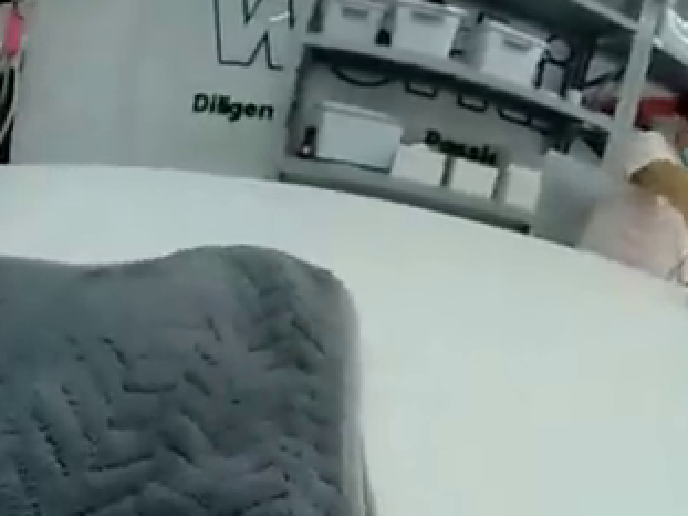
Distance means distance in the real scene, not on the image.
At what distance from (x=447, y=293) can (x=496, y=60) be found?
1784 millimetres

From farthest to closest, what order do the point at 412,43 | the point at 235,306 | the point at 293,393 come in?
the point at 412,43
the point at 235,306
the point at 293,393

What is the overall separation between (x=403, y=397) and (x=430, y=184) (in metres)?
1.998

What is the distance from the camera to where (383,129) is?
7.103 feet

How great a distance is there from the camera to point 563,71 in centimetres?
246.9

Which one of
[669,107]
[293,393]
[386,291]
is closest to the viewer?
[293,393]

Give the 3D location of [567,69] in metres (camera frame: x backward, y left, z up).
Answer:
(-2.465, -1.286, 1.215)

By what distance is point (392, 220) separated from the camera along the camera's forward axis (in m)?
0.762

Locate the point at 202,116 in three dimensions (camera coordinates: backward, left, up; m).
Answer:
(-2.477, 0.790, 0.820)

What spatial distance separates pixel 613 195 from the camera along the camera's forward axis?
115.6 centimetres

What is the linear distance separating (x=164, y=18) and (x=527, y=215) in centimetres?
223.2

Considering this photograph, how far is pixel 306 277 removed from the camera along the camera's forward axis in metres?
0.277

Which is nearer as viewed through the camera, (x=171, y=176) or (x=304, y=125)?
(x=171, y=176)

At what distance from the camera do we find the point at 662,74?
2.193m

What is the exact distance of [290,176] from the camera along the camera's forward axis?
2464 mm

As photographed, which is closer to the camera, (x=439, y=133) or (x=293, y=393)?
(x=293, y=393)

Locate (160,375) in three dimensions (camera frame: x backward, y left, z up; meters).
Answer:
(-0.170, 0.073, -0.043)

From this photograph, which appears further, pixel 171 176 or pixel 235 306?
pixel 171 176

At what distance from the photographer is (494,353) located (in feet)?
1.074

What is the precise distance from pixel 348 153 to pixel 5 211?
180.8 centimetres

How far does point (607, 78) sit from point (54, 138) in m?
3.286

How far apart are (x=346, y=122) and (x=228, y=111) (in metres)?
0.754

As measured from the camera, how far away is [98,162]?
7.982 feet
